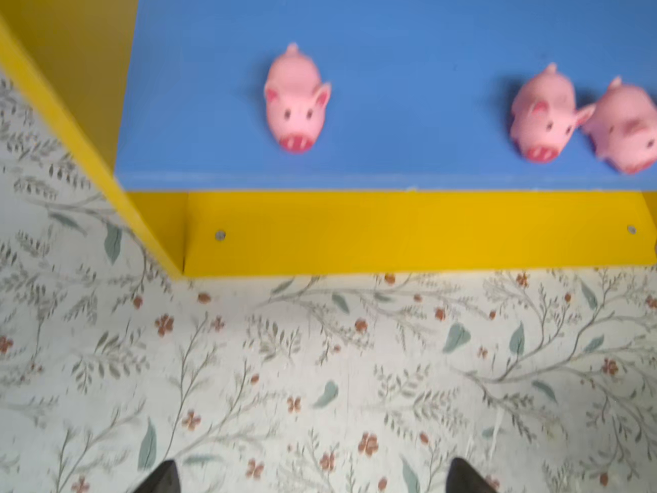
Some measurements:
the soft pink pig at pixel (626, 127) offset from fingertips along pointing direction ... 5.8 inches
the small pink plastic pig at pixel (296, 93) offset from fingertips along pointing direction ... 5.2 inches
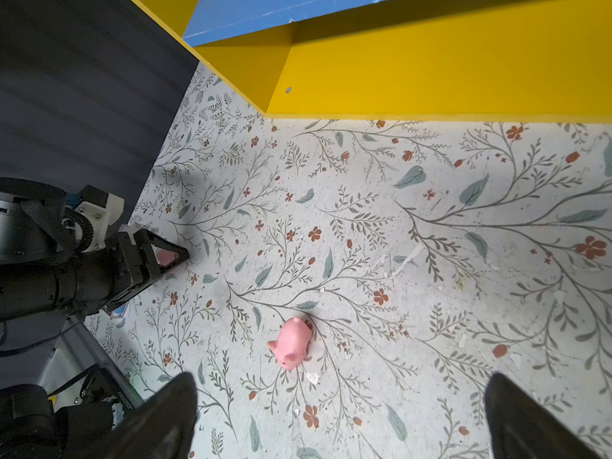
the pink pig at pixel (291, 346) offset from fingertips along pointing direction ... 5.4 inches
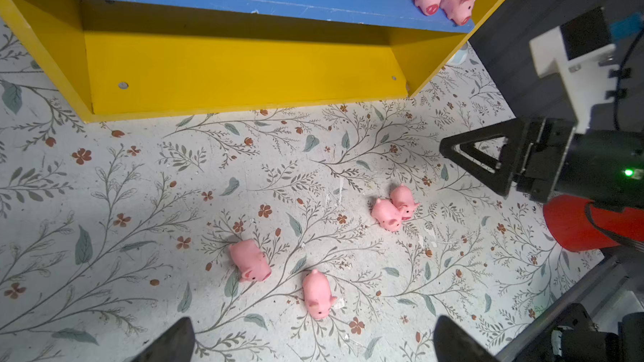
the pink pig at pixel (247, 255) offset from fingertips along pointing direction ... 5.2 inches
